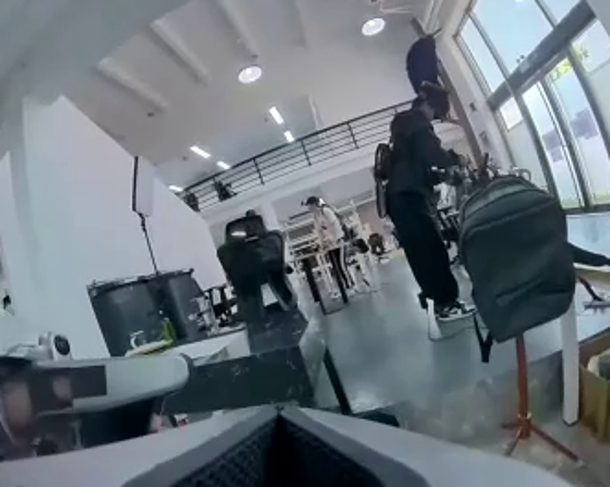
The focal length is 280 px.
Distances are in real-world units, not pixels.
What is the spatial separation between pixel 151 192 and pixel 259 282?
111.2 centimetres

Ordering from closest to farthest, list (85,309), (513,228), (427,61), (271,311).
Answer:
(513,228)
(427,61)
(85,309)
(271,311)

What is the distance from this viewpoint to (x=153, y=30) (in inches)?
159.77

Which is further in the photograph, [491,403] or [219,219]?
[219,219]

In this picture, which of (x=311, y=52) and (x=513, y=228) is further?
(x=311, y=52)

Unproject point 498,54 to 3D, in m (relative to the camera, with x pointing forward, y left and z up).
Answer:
(4.104, -3.534, 3.491)

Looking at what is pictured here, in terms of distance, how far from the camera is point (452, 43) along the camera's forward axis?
16.615 ft

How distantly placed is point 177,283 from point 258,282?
3.866 ft

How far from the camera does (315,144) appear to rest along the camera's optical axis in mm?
7008

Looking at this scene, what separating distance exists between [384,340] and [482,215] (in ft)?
4.838

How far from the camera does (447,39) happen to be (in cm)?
507.1

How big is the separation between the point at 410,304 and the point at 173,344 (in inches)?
86.58

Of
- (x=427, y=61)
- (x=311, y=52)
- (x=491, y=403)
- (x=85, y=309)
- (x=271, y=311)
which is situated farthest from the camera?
(x=311, y=52)

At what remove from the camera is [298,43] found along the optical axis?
5720 mm

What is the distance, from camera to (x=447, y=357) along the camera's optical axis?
4.524 ft

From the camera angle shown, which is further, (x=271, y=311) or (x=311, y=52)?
(x=311, y=52)

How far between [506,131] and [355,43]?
3.816 metres

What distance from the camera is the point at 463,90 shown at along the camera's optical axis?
17.638 feet

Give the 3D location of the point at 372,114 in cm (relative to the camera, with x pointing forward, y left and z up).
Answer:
(679.1, -171.2, 326.3)

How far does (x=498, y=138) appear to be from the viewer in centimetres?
512.4

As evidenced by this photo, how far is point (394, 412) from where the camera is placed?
110.6 cm

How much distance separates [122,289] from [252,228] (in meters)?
1.150

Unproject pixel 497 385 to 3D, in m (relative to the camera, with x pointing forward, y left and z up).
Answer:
(1.045, -0.892, -0.616)
